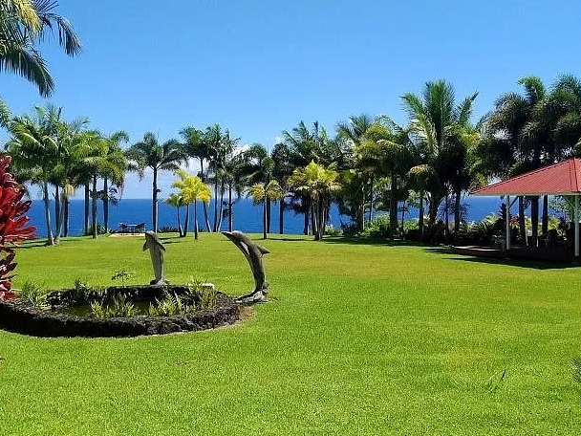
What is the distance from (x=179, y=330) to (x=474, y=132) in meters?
26.0

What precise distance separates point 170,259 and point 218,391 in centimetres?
1564

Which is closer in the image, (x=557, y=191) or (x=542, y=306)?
(x=542, y=306)

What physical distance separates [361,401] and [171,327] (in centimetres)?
416

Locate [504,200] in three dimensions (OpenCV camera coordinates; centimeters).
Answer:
(812, -67, 2582)

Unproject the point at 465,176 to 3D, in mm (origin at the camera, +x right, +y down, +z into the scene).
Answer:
(8125, -1928, 31406)

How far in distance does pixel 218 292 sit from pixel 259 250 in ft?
3.48

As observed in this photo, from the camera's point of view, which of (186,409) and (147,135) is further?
(147,135)

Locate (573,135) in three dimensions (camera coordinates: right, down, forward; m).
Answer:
(10.37, -3.03, 24.94)

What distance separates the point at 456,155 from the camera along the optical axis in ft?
102

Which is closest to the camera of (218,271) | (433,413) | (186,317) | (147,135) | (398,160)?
(433,413)

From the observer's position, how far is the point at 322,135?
44542 millimetres

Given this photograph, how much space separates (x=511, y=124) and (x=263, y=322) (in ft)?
68.9

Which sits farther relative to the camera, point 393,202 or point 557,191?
point 393,202

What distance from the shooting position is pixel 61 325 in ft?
30.5

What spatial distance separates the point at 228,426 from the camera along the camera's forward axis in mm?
5150

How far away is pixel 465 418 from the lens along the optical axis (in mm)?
5382

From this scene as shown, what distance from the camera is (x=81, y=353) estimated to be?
26.2 feet

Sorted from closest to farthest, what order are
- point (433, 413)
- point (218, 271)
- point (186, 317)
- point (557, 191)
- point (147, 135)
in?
point (433, 413)
point (186, 317)
point (218, 271)
point (557, 191)
point (147, 135)

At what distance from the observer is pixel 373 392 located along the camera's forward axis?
6.12 m

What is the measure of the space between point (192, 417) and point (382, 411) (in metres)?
1.55

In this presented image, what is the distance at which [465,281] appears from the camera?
15.3 m

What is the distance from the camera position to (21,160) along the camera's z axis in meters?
29.6
